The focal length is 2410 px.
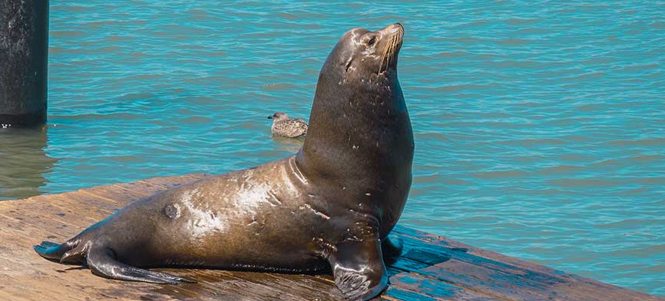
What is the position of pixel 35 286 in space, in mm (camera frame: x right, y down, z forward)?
(-1279, 584, 10368)

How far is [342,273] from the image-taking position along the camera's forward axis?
10528 millimetres

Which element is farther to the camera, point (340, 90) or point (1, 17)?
point (1, 17)

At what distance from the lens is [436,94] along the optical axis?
1039 inches

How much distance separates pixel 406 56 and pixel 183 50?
2.88 meters

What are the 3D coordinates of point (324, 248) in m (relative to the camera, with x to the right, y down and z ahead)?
(-0.04, 0.44, 10.79)

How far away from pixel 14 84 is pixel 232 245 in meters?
10.8

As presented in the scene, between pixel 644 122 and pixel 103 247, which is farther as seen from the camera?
pixel 644 122

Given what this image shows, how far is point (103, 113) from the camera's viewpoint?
967 inches

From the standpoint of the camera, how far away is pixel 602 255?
1703cm

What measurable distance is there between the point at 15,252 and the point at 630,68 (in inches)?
712

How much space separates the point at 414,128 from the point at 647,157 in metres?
2.59

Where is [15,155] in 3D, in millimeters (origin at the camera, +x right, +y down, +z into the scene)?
(-2774, 40, 21086)

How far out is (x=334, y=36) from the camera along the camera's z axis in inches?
1234

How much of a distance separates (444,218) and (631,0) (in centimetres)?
1807

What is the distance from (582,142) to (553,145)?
368 mm

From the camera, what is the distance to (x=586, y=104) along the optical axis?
2561 centimetres

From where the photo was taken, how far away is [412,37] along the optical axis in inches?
1234

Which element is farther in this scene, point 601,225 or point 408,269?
point 601,225

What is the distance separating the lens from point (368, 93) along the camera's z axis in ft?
35.4

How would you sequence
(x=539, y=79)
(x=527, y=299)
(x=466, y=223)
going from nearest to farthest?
(x=527, y=299) < (x=466, y=223) < (x=539, y=79)

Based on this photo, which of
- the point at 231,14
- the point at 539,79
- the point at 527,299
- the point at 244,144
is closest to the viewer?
the point at 527,299

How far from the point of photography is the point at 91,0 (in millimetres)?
35222
